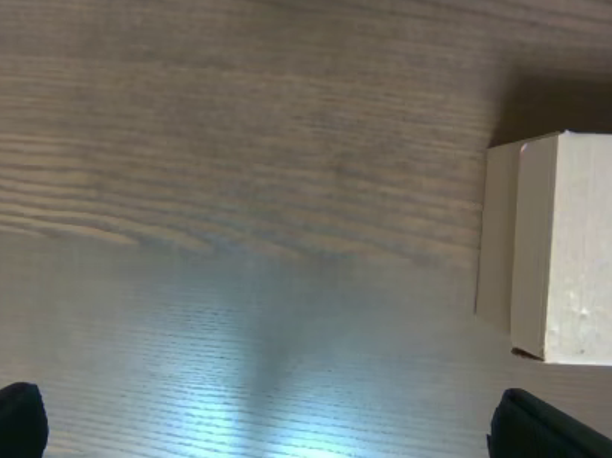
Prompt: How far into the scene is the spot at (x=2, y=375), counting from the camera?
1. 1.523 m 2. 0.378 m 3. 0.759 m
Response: 2. 0.378 m

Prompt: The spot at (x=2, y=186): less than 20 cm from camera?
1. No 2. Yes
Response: 1. No

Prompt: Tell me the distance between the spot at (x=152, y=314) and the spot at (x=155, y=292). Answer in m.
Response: 0.019 m.

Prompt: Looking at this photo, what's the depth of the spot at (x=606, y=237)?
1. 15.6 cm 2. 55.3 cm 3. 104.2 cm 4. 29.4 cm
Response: 4. 29.4 cm

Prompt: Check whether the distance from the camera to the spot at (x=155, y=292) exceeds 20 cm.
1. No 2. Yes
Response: 2. Yes

